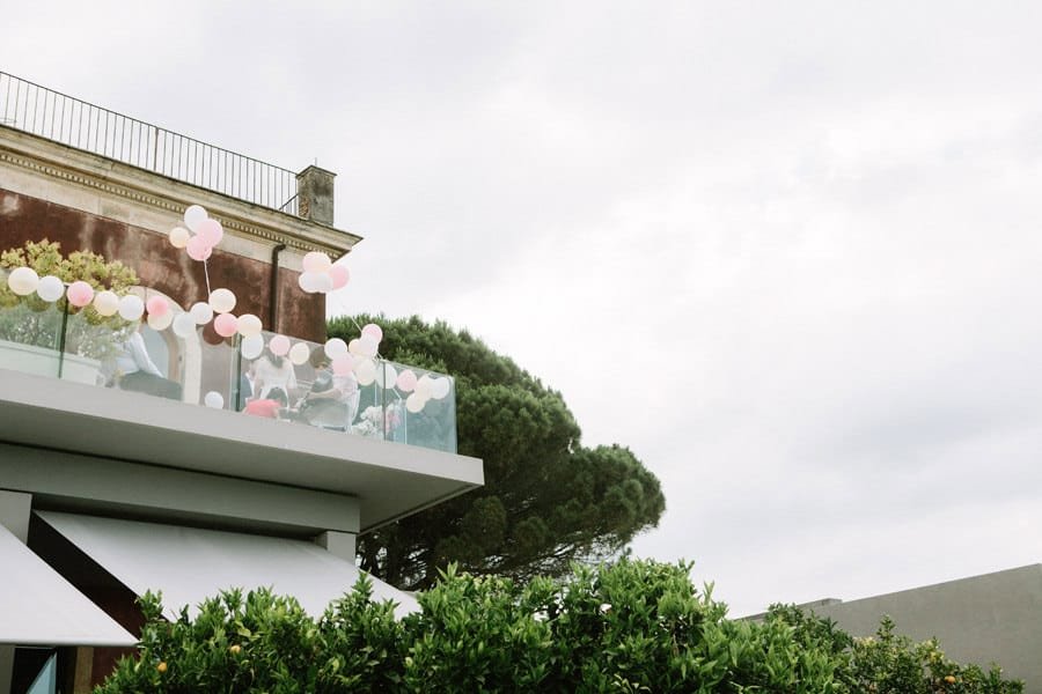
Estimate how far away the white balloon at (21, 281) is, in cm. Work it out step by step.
Edge pixels: (7, 280), (39, 280)
Real span: about 32.0 cm
Apparent span = 39 - 7 = 32 px
Focal length: about 980 px
Distance = focal length * real span / apparent span = 980 * 32.0 / 32 = 980.0 cm
